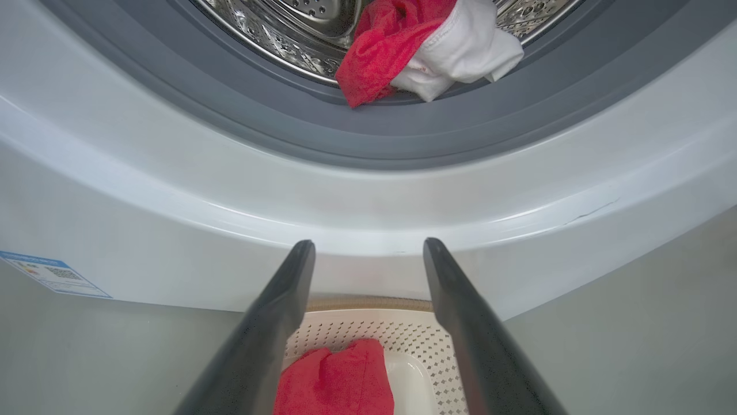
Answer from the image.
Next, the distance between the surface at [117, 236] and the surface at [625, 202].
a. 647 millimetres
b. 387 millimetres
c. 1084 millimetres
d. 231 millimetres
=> b.
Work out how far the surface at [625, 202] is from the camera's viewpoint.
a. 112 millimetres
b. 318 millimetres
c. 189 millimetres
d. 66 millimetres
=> c.
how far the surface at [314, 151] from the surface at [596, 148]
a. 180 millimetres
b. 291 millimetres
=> a.
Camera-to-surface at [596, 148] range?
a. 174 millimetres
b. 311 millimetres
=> a.
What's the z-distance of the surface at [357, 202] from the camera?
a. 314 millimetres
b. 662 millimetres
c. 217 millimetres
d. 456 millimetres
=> c.
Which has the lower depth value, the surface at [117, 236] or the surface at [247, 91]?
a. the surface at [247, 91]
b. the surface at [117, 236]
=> a.
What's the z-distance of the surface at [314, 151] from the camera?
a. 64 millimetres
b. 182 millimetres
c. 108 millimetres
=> b.
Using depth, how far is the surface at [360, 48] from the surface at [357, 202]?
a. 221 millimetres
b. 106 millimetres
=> b.
